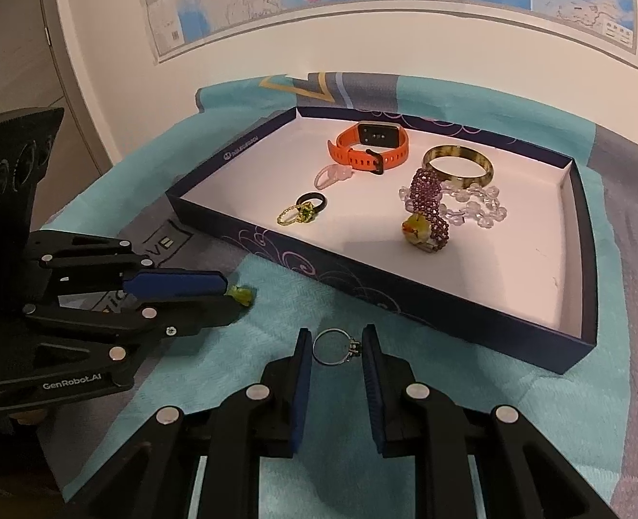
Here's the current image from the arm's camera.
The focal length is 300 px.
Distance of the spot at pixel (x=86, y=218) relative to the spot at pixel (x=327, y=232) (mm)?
336 mm
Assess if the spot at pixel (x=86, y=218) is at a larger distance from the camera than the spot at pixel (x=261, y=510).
Yes
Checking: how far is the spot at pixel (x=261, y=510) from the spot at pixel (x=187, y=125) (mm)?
559 mm
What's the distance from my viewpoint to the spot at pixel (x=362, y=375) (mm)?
128 mm
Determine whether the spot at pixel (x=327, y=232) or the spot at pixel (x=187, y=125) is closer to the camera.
The spot at pixel (x=327, y=232)
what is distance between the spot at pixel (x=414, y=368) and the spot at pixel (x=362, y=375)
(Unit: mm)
25 mm
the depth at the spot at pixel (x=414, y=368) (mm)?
125 mm
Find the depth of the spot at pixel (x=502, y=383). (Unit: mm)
108 mm
